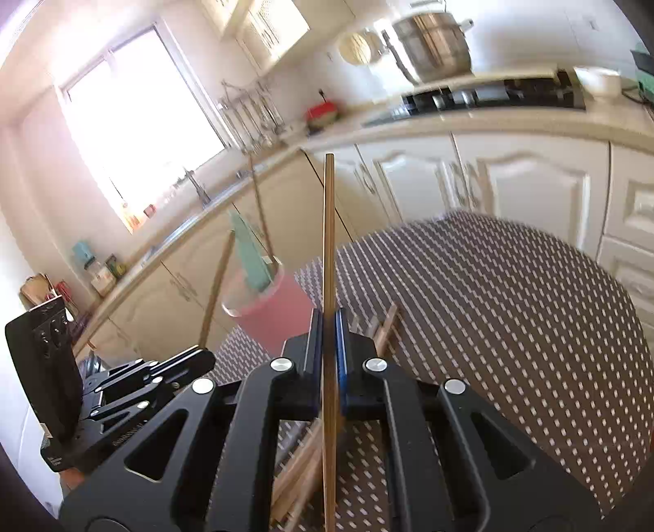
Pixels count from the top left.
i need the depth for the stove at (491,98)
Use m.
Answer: 0.482 meters.
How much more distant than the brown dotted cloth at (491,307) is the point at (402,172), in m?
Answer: 0.543 meters.
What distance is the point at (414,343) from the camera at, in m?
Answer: 0.239 meters.
